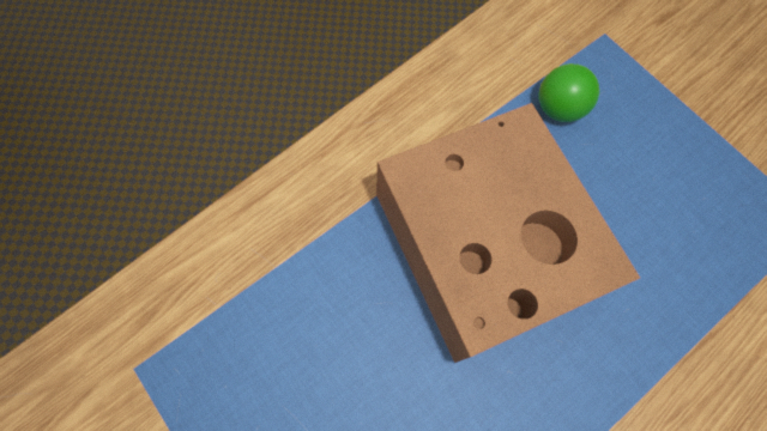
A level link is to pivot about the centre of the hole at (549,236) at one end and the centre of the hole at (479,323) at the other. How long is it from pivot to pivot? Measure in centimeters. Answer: 9.1 centimeters
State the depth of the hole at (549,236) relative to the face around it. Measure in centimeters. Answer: 3.2 centimeters
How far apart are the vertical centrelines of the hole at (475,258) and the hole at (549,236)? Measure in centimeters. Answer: 6.3 centimeters
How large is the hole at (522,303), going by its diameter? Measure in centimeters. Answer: 2.3 centimeters
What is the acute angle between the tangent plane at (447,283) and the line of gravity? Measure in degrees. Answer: 90 degrees
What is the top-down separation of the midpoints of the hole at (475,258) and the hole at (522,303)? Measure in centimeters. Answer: 4.9 centimeters
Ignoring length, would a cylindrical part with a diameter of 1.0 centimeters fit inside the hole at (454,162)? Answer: yep
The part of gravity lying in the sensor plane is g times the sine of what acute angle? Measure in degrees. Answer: 20 degrees
